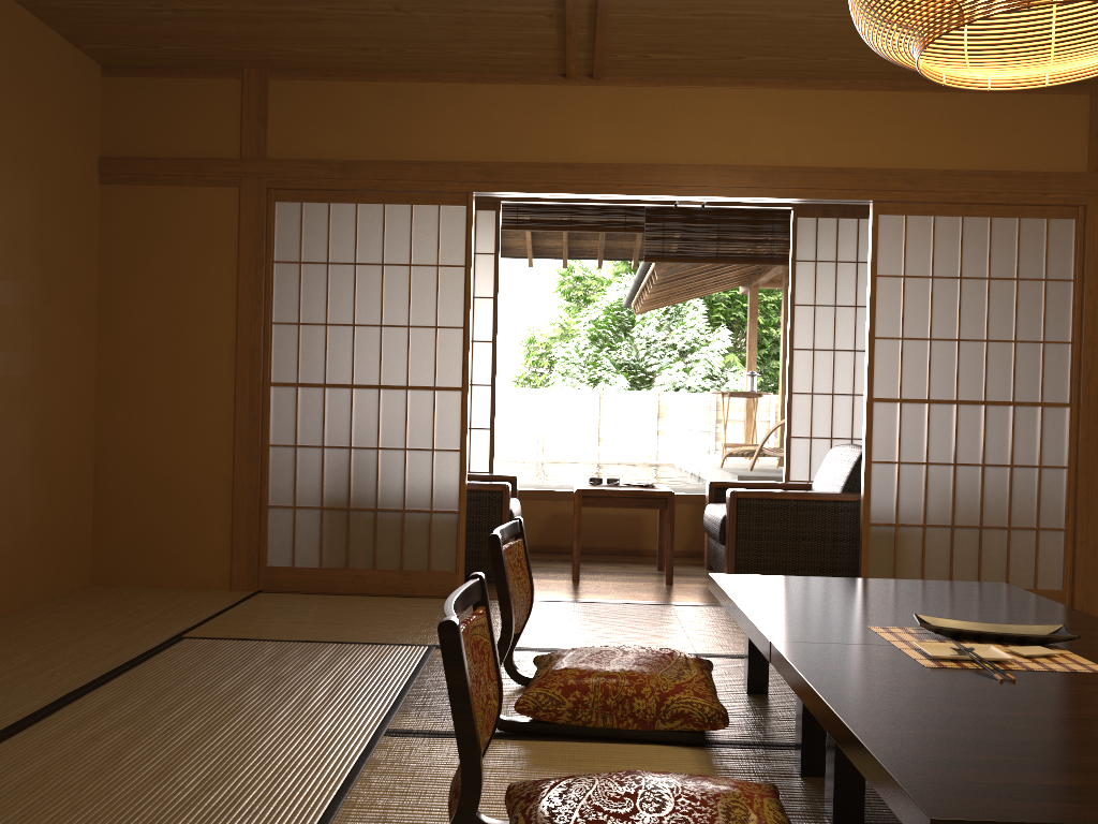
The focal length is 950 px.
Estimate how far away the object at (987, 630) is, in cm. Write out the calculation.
Edges: (919, 625), (1078, 638)
Physical span ≈ 38.7 cm
Apparent span = sqrt((1078 - 919)^2 + (638 - 625)^2) = 160 px
Distance = focal length * physical span / apparent span = 950 * 38.7 / 160 = 229.8 cm
